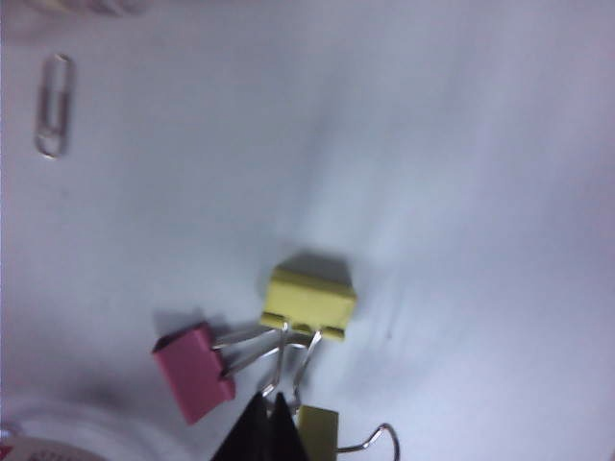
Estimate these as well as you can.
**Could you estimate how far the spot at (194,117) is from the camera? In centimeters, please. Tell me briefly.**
It's 12.7 centimetres away.

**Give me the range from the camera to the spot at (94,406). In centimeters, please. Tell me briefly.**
14.5 centimetres, roughly.

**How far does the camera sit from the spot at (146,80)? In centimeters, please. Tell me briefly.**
Close to 12.4 centimetres.

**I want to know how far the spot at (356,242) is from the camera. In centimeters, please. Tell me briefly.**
About 13.4 centimetres from the camera.

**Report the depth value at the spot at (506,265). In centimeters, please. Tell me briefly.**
Maybe 13.6 centimetres.

